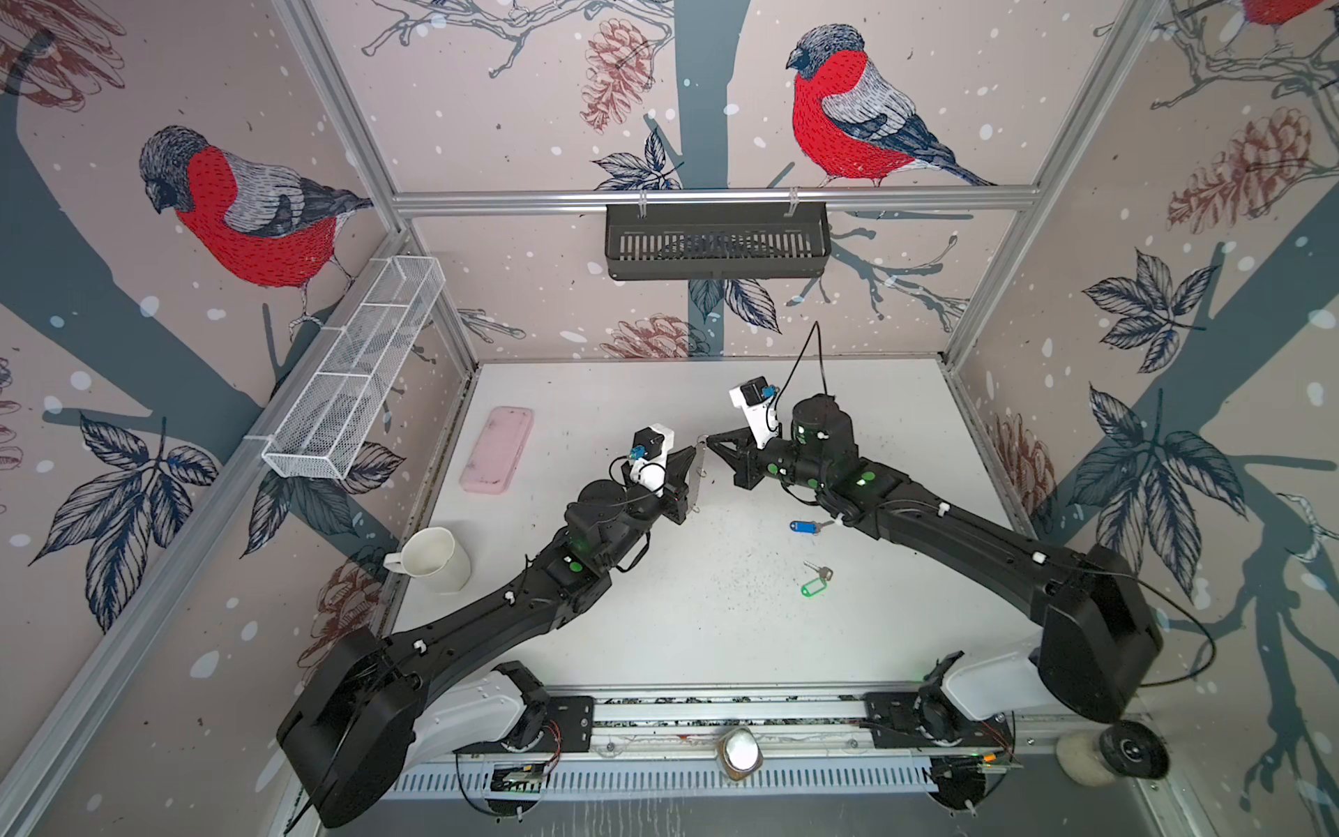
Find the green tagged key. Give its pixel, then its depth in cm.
(814, 586), 88.3 cm
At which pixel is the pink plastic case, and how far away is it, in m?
(491, 467), 1.030 m
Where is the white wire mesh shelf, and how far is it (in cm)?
(378, 327), 87.9 cm
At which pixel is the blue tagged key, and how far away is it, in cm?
(811, 528), 95.2 cm
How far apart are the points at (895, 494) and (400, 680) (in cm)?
51.7
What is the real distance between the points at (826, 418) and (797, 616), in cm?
42.0
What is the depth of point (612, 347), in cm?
128.2
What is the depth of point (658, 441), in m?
0.63
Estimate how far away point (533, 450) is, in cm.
109.3
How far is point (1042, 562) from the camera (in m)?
0.46
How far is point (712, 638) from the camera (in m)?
0.83
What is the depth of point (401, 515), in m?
1.02
